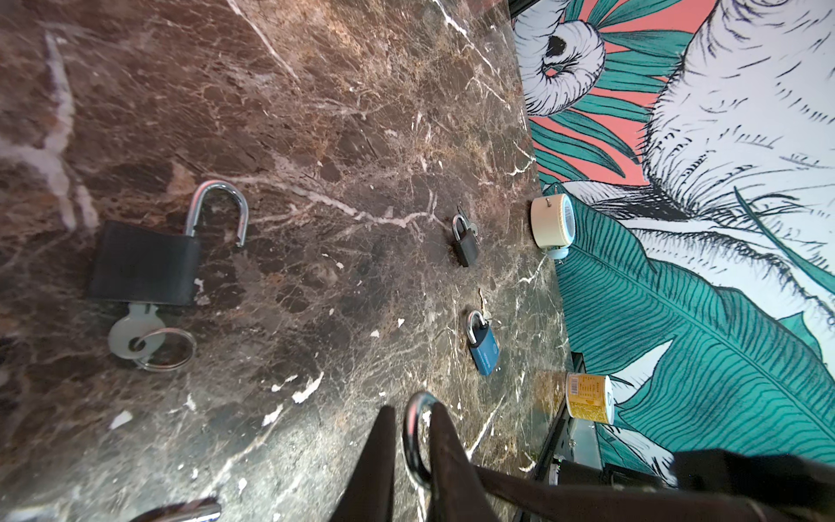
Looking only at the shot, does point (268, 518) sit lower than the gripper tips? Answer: Yes
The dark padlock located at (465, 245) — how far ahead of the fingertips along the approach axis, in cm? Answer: 21.6 centimeters
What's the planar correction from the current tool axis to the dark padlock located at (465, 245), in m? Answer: Right 0.063 meters / down 0.045 meters
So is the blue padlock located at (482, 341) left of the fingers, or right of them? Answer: Right
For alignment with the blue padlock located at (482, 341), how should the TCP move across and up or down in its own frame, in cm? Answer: Right 8.1 centimeters / down 12.9 centimeters
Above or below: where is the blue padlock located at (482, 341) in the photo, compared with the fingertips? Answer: Above
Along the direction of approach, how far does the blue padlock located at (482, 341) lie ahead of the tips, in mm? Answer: 173 millimeters
